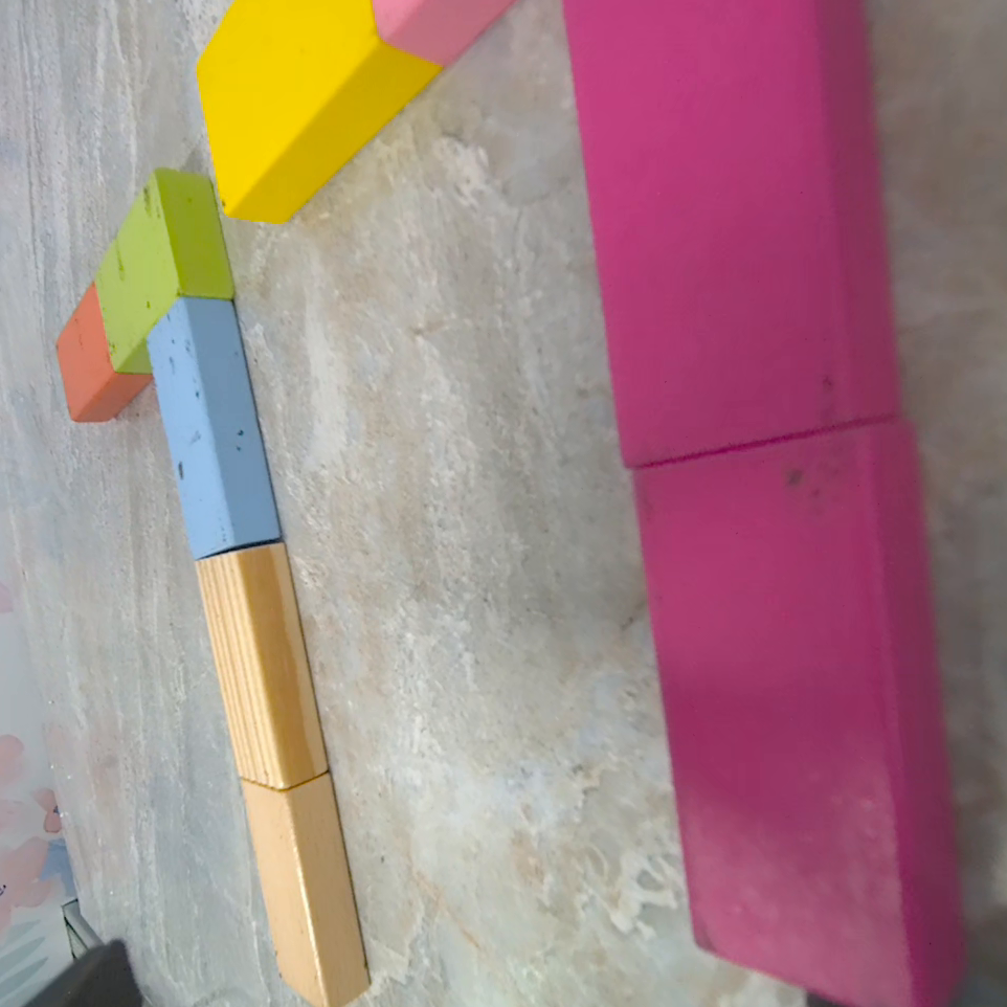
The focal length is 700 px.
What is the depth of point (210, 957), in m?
0.304
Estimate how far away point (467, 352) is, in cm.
13.0
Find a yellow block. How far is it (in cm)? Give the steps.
Position in the image: (303, 82)
Endpoints: (225, 15), (358, 150)
Size in the image = √((358 − 225)² + (150 − 15)²) = 190 px
Actual size ≈ 3.7 cm
Distance from the camera = focal length × actual size ÷ size in the image = 700 × 3.7 ÷ 190 = 13.6 cm
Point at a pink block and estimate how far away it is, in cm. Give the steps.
Position in the image: (784, 540)
Endpoints: (772, 443), (840, 1003)
Size in the image = √((840 − 772)² + (1003 − 443)²) = 564 px
Actual size ≈ 6.0 cm
Distance from the camera = focal length × actual size ÷ size in the image = 700 × 6.0 ÷ 564 = 7.4 cm
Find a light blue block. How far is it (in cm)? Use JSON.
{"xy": [191, 343], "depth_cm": 18.2}
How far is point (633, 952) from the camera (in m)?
0.123
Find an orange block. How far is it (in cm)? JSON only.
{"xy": [101, 387], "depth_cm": 24.1}
